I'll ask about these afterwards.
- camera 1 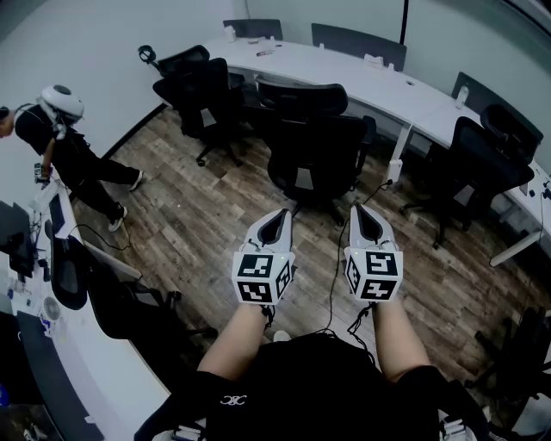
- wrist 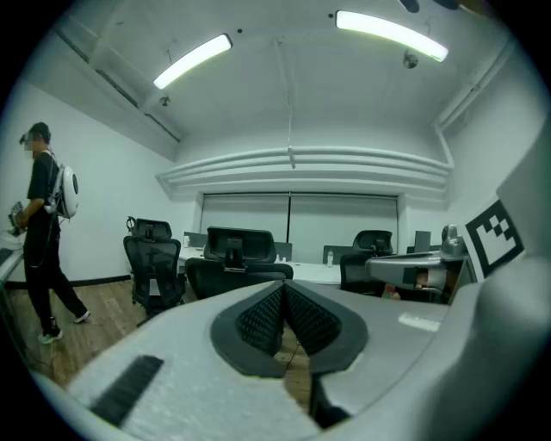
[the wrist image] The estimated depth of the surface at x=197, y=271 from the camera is 51 centimeters.
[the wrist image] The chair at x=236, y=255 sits 48 centimeters from the camera.
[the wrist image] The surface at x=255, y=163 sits 158 centimeters from the camera.
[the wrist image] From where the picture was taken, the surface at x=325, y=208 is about 184 centimeters away.
